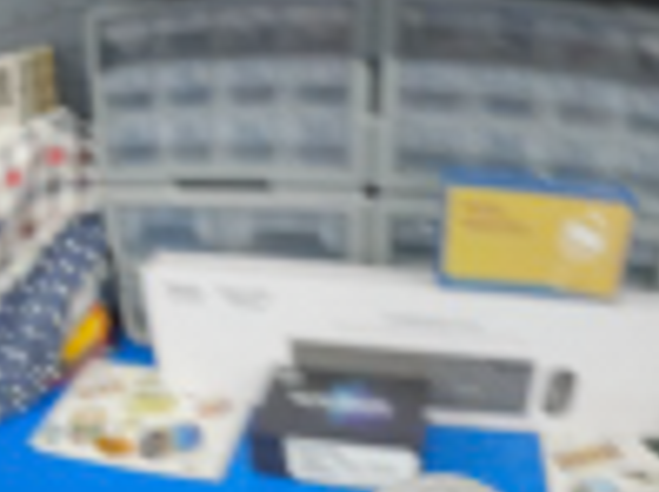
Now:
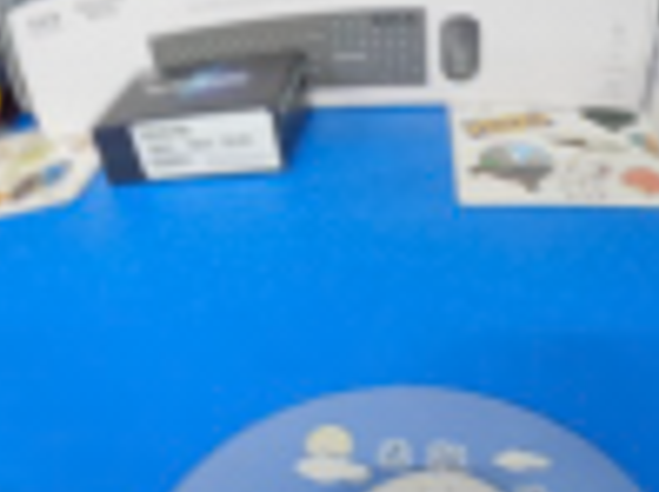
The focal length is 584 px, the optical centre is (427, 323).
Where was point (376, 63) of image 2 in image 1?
[487, 394]
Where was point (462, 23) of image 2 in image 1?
[564, 374]
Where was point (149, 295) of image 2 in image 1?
out of view
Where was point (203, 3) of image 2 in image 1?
[347, 323]
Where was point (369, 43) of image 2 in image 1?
[485, 380]
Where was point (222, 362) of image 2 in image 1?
out of view
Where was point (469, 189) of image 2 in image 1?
out of view
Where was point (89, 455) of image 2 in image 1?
out of view
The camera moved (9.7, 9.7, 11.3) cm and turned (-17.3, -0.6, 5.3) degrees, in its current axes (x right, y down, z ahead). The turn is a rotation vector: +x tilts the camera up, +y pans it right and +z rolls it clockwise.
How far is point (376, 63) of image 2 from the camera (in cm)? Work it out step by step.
Same point in image 1: (487, 394)
Lens distortion: too large to triangulate
Depth by eye ≈ 40.4 cm
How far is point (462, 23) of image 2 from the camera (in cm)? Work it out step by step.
Same point in image 1: (564, 374)
Lens distortion: too large to triangulate
Depth by eye ≈ 38.0 cm
